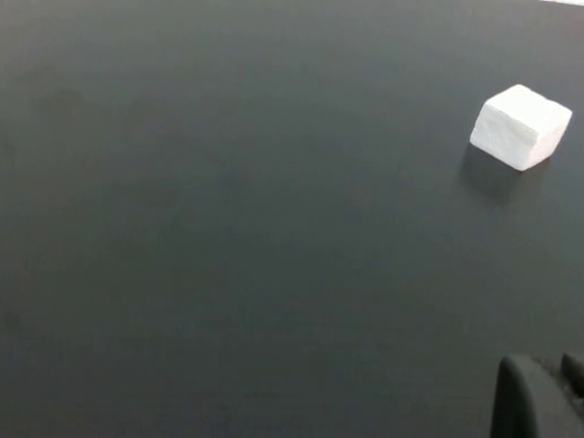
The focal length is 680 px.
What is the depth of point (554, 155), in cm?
38.7
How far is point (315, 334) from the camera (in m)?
0.256
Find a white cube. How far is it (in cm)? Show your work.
Pixel: (520, 126)
Edges: (481, 108), (557, 147)
Apparent size = sqrt((557 - 481)^2 + (147 - 108)^2) = 85 px
True size ≈ 4.8 cm
Distance = focal length * true size / apparent size = 680 * 4.8 / 85 = 38.4 cm
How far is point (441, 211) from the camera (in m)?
0.330
